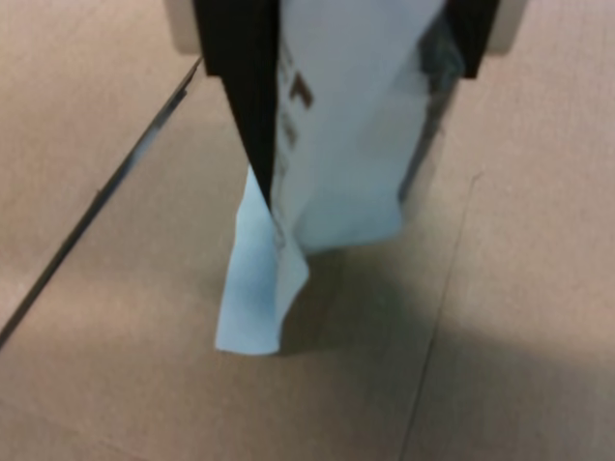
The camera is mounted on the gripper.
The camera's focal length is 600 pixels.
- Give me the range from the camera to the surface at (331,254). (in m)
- 0.123 meters.
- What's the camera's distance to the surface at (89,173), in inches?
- 5.2 inches.
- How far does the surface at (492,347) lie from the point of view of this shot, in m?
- 0.113 meters.
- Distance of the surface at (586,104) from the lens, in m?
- 0.152 meters.
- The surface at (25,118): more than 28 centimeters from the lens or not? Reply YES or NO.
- NO.
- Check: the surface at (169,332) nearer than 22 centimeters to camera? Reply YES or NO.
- YES.
